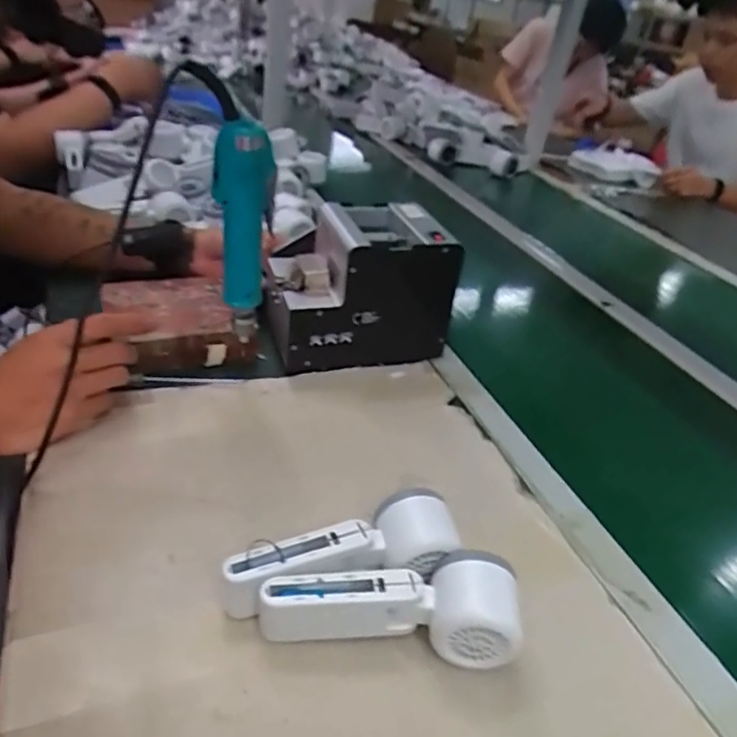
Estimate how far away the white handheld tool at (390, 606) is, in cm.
39.2
